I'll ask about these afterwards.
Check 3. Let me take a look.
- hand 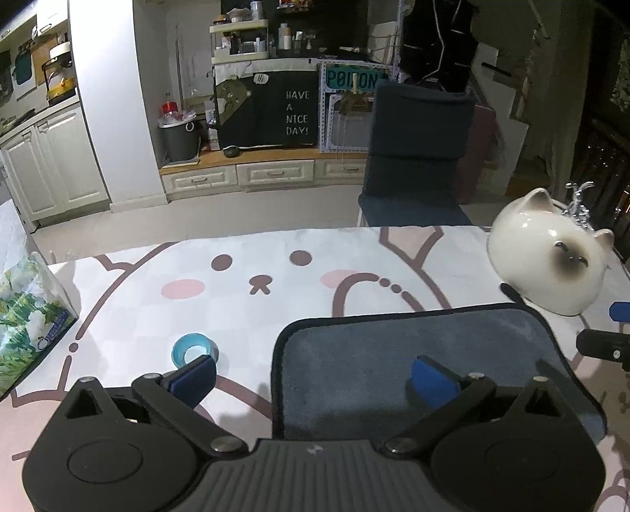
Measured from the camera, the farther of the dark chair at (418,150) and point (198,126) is point (198,126).
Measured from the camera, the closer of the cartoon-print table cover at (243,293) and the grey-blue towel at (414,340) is the grey-blue towel.
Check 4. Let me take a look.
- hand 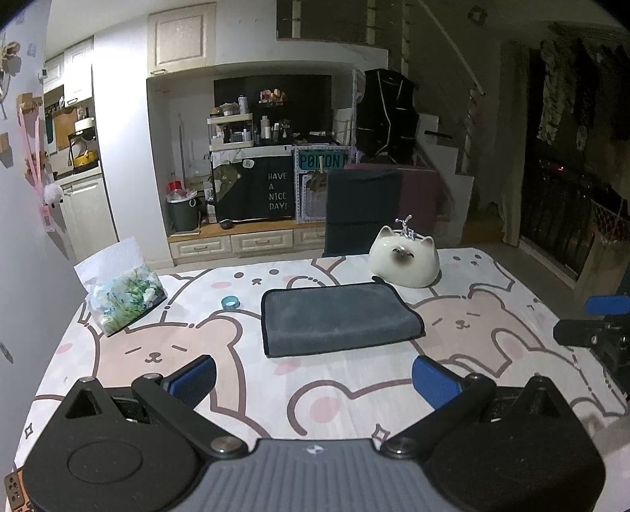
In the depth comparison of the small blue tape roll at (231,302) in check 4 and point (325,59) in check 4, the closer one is the small blue tape roll at (231,302) in check 4.
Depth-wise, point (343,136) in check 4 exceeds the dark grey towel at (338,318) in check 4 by 1.64 m.
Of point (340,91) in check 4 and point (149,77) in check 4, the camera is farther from point (340,91) in check 4.
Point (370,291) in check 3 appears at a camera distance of 0.30 m.
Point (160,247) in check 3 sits 0.34 m from the camera.
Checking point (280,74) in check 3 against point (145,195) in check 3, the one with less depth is point (280,74) in check 3.
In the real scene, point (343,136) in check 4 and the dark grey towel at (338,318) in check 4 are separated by 1.97 m, point to point.
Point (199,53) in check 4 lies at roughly 1.55 m from the camera.
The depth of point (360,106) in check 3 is 1.62 m.
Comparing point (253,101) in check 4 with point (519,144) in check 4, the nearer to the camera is point (253,101) in check 4.
